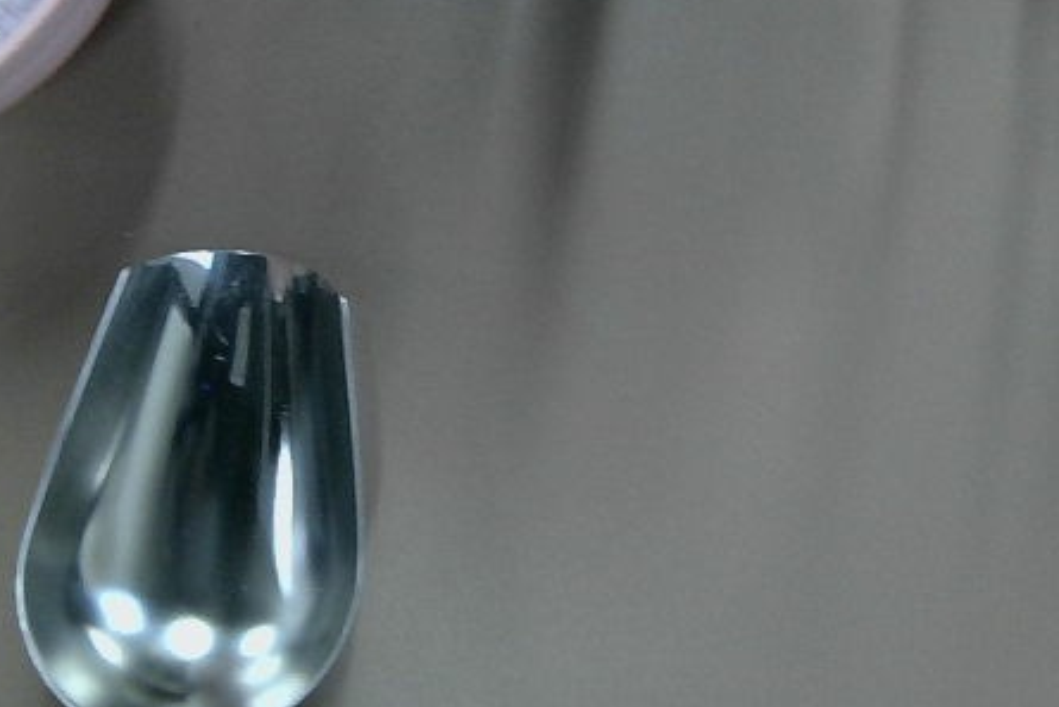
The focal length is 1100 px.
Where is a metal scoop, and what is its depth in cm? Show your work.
Location: (198, 517)
Opposite edges: (30, 516), (348, 631)
Size in the image = sqrt((348 - 30)^2 + (631 - 516)^2) = 338 px
Actual size: about 9.9 cm
Depth = focal length * actual size / size in the image = 1100 * 9.9 / 338 = 32.2 cm
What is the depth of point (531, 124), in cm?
36.7
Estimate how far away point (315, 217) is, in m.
0.363
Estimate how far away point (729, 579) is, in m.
0.364
